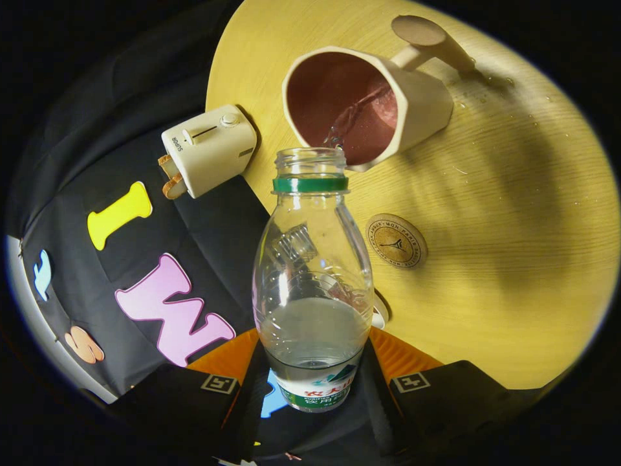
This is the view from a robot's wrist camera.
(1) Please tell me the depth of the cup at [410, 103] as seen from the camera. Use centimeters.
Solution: approx. 6.4 cm
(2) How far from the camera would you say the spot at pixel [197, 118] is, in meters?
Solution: approx. 0.302 m
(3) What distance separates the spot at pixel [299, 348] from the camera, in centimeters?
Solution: approx. 8.3 cm
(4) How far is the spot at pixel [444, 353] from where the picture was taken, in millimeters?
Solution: approx. 343 mm
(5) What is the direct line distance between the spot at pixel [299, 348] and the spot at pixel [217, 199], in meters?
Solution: approx. 0.655 m
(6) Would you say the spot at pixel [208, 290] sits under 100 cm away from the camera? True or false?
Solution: true
